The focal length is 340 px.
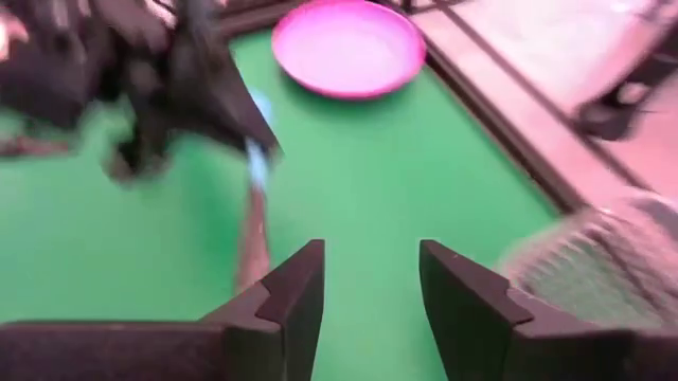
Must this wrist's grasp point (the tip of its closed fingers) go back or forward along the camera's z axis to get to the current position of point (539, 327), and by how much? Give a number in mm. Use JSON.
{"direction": "back", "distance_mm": 53}

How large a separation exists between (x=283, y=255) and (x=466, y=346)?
0.272m

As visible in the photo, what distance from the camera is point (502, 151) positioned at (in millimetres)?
407

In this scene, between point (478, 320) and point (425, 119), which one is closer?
point (478, 320)

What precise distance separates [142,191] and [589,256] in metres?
0.400

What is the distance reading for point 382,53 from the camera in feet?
1.564

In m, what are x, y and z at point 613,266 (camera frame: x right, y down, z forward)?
(0.172, 0.047, 0.214)

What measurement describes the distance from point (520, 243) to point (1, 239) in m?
0.512

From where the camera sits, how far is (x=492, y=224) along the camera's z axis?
0.357 meters

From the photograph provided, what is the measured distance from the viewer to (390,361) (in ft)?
0.943

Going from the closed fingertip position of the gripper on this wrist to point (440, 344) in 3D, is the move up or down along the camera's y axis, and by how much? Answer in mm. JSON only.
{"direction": "down", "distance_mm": 21}

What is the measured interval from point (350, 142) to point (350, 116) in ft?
0.132

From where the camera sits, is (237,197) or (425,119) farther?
(425,119)

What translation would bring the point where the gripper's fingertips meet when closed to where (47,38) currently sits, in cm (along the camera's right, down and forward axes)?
(-14.2, -8.8, 4.4)

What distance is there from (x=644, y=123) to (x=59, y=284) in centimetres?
209.5

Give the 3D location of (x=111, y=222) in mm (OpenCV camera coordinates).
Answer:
(-231, 31, 344)

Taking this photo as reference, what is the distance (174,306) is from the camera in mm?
304

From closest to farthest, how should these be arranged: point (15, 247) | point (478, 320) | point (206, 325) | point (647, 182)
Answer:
point (206, 325) < point (478, 320) < point (15, 247) < point (647, 182)

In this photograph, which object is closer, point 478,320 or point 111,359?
point 111,359

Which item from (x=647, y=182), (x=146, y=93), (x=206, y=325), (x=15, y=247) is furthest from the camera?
(x=647, y=182)

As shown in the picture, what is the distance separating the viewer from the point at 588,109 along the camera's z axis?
1468 mm

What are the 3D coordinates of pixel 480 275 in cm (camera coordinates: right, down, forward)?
(3.2, 1.9, 7.8)

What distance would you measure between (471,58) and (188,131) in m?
1.754

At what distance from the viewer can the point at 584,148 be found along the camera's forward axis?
4.619ft

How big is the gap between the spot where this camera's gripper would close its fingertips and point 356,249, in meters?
0.232

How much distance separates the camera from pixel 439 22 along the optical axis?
184.5cm

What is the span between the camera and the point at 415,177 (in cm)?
38.4
